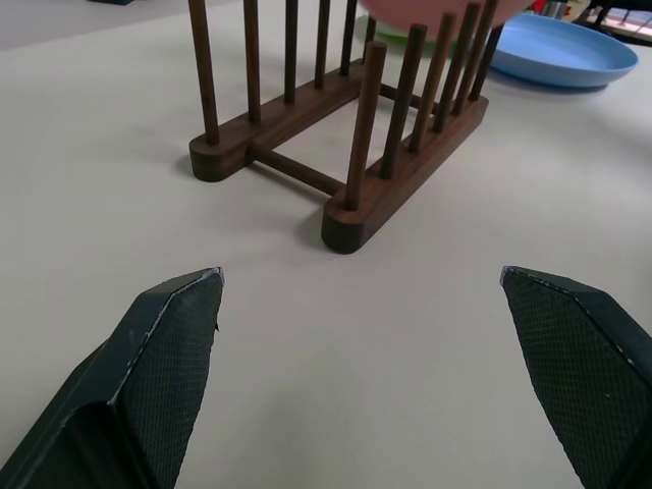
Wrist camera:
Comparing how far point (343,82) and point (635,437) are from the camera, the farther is point (343,82).
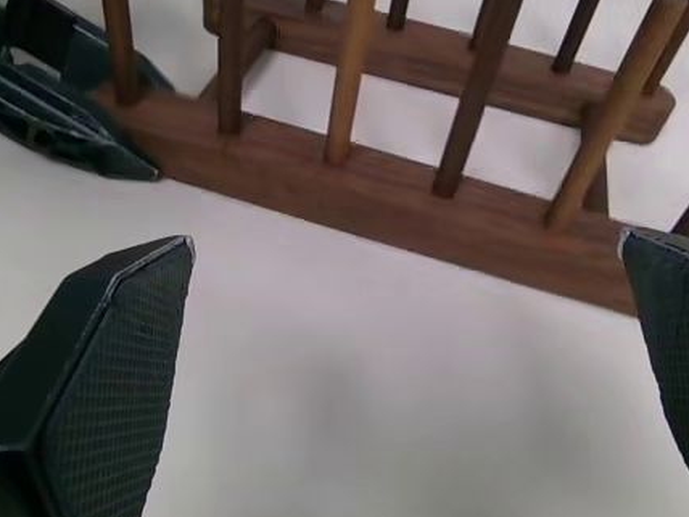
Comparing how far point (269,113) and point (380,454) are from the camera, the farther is point (269,113).
